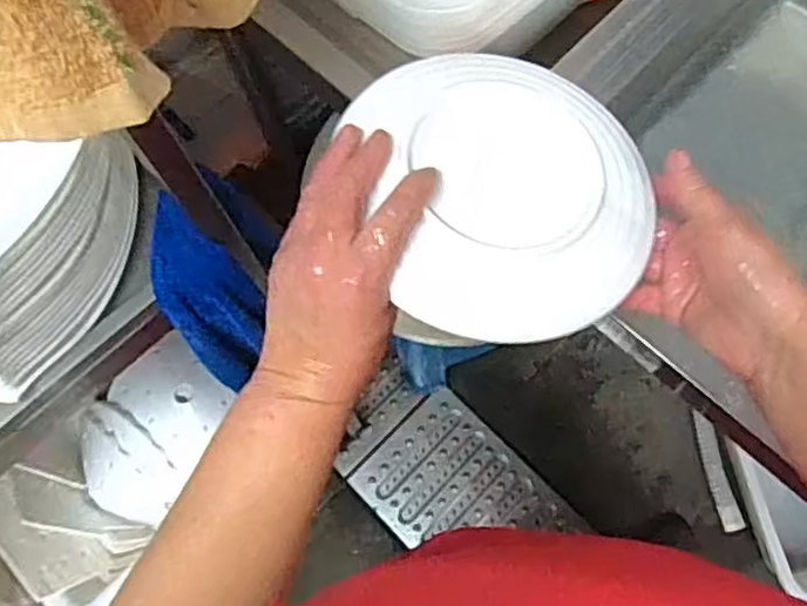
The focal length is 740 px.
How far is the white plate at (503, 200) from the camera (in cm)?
44.7
